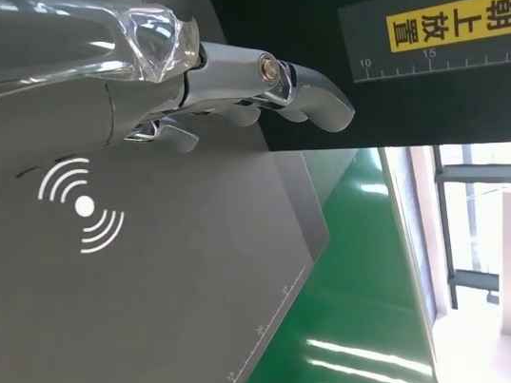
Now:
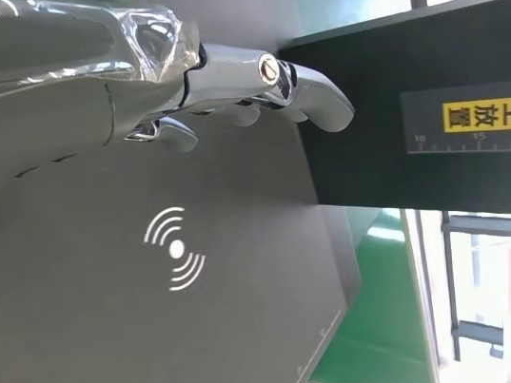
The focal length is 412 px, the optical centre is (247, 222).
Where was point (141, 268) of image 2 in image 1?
[38, 228]
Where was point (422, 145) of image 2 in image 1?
[368, 71]
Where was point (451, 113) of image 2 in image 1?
[396, 28]
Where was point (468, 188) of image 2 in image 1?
[423, 117]
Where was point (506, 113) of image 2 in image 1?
[457, 21]
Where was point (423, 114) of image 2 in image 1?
[366, 33]
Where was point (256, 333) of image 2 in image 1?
[203, 293]
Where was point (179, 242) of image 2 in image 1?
[89, 198]
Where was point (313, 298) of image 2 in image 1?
[272, 253]
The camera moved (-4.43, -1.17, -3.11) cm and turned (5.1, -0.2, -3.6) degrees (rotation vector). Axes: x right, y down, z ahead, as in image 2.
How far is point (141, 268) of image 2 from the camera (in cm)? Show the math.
Same point in image 1: (38, 228)
Lens distortion: small
Without the rotation = (38, 228) rotated by (-5.1, 0.2, 3.6) degrees = (38, 252)
Shift in x = 38 - 141 = -103 px
Pixels from centre = 38 - 247 = -209 px
Depth = (focal length × move right - pixels from centre × move ahead) / shift = (412 × (-4.43) - (-209) × (-3.11)) / (-103) = (-1825.16 - 649.99) / (-103) = -2475.15 / (-103) = 24.0 cm
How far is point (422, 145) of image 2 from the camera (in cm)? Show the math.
Same point in image 1: (368, 71)
Lens distortion: small
Without the rotation = (368, 71) rotated by (-5.1, 0.2, 3.6) degrees = (374, 119)
Shift in x = 374 - 422 = -48 px
Pixels from centre = 374 - 247 = 127 px
Depth = (focal length × move right - pixels from centre × move ahead) / shift = (412 × (-4.43) - 127 × (-3.11)) / (-48) = (-1825.16 - (-394.97)) / (-48) = -1430.19 / (-48) = 29.8 cm
